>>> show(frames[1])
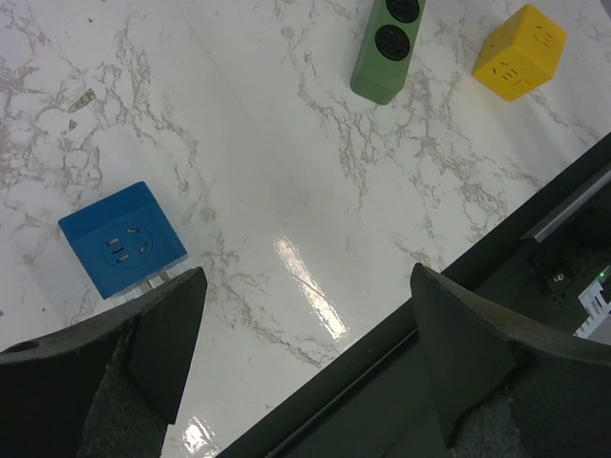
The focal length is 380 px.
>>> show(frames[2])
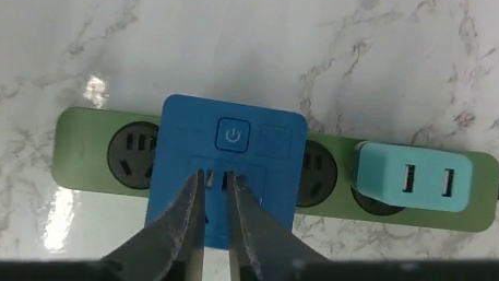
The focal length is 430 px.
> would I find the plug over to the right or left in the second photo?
Right.
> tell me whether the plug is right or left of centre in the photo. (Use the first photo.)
Left.
